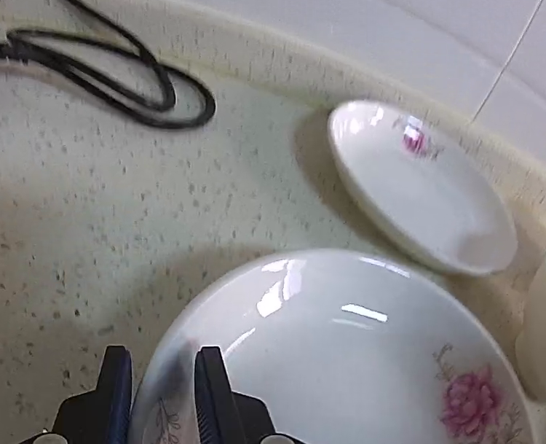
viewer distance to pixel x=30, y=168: 0.180 m
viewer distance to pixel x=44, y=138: 0.195 m
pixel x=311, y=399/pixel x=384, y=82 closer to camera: pixel x=311, y=399
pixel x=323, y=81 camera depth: 0.311 m
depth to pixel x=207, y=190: 0.216 m
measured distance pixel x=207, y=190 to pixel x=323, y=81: 0.147 m
